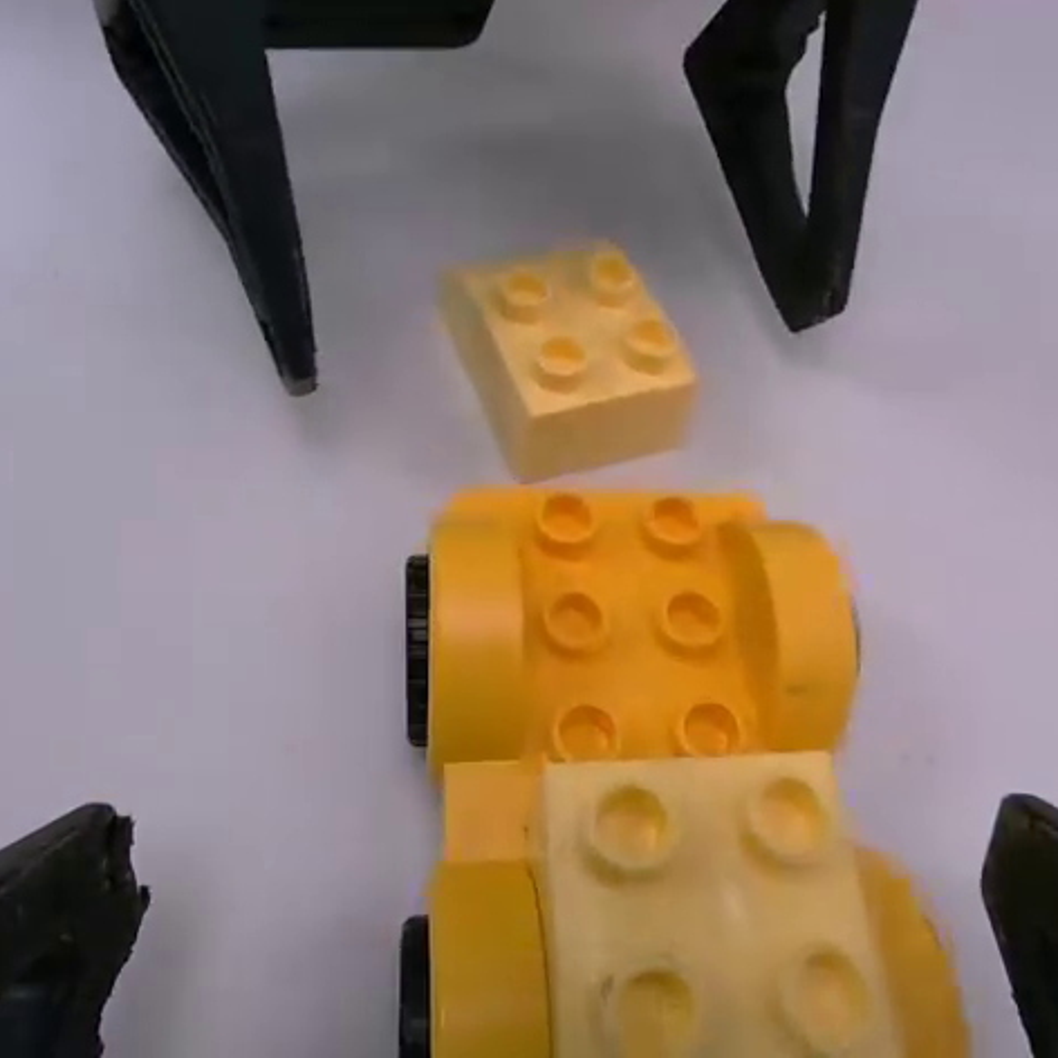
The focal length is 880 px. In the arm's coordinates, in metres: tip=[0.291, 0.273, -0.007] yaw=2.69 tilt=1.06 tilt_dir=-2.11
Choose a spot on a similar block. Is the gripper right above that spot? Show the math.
Similar block: pixel (713, 891)
Spot straight below the gripper: (560, 852)
Gap right in the image ≈ 0.014 m
Gap up in the image ≈ -0.006 m
Image right, in the arm's axes = (cos(yaw), sin(yaw)) = (cos(2.69), sin(2.69)) = (-0.900, 0.436)
Image up, in the arm's axes = (-sin(yaw), cos(yaw)) = (-0.436, -0.900)
Move = gap right × image right + gap up × image up = 0.014 × (-0.900, 0.436) + (-0.006) × (-0.436, -0.900) = (-0.010, 0.012) m
Target = tip + move = (0.291, 0.273) + (-0.010, 0.012) = (0.281, 0.285) m
Length of the move = √((-0.010)² + 0.012²) = 0.016 m
Lined up (within 0.02 m)? 0.016 < 0.02, so yes
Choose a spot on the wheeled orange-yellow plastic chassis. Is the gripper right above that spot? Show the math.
Wheeled orange-yellow plastic chassis: pixel (635, 570)
Spot straight below the gripper: (560, 852)
Gap right in the image ≈ 0.013 m
Gap up in the image ≈ 0.042 m
Image right, in the arm's axes = (cos(yaw), sin(yaw)) = (cos(2.69), sin(2.69)) = (-0.900, 0.436)
Image up, in the arm's axes = (-sin(yaw), cos(yaw)) = (-0.436, -0.900)
Move = gap right × image right + gap up × image up = 0.013 × (-0.900, 0.436) + 0.042 × (-0.436, -0.900) = (-0.030, -0.032) m
Target = tip + move = (0.291, 0.273) + (-0.030, -0.032) = (0.261, 0.241) m
Length of the move = √((-0.030)² + (-0.032)²) = 0.044 m
Lined up (within 0.02 m)? 0.044 ≥ 0.02, so no
